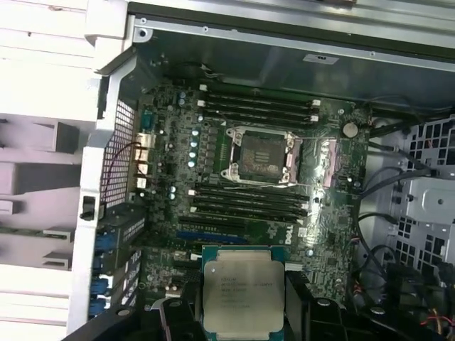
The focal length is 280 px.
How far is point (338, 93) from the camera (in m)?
0.36
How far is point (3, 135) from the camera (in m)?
0.38
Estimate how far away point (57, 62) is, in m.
0.39
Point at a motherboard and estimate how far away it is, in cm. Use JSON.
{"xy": [244, 165], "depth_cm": 37.7}
